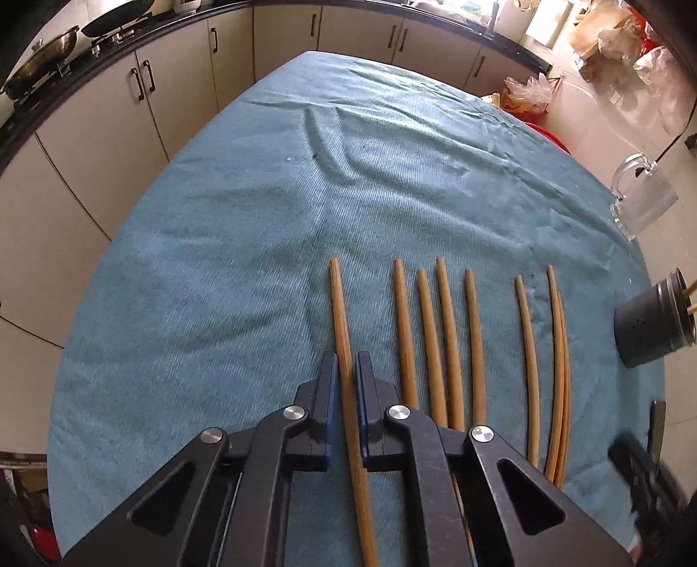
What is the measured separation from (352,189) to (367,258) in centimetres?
5.6

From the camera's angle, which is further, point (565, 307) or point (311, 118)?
point (311, 118)

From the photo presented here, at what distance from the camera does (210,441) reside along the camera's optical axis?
0.061m

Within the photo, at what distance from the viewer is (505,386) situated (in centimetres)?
13.6

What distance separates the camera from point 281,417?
7.4 centimetres

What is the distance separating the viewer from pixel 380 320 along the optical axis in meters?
0.141

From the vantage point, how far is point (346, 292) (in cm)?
14.4

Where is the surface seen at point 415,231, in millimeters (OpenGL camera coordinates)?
(45, 39, -169)

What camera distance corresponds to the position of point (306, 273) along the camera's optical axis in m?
0.145

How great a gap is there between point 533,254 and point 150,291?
0.277 meters

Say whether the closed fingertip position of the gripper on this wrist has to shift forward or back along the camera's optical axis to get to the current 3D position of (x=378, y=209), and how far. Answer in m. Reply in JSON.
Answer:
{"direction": "forward", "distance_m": 0.042}

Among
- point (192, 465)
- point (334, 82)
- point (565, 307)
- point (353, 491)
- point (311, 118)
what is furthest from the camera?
point (334, 82)

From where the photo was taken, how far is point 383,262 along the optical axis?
155mm

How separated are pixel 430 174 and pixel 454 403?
6.78 inches

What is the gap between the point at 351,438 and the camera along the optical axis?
0.112m

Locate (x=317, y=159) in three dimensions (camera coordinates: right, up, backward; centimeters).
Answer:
(-2.2, 9.9, -18.4)

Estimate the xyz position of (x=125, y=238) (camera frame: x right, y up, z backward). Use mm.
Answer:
(-150, 35, -133)

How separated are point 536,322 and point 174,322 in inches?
9.15

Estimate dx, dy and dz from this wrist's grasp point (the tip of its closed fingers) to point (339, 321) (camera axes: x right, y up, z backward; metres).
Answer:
(-0.003, 0.019, -0.004)

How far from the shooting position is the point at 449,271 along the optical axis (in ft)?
0.528

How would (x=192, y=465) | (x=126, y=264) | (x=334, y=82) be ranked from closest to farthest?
(x=192, y=465), (x=126, y=264), (x=334, y=82)

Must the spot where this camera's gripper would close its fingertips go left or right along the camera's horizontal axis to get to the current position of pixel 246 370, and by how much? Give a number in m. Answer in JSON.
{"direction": "left", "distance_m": 0.048}

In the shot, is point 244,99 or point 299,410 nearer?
point 299,410

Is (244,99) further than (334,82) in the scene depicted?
No

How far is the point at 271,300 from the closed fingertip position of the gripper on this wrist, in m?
0.049

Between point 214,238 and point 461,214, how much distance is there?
0.569 feet

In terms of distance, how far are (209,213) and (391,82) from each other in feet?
0.989
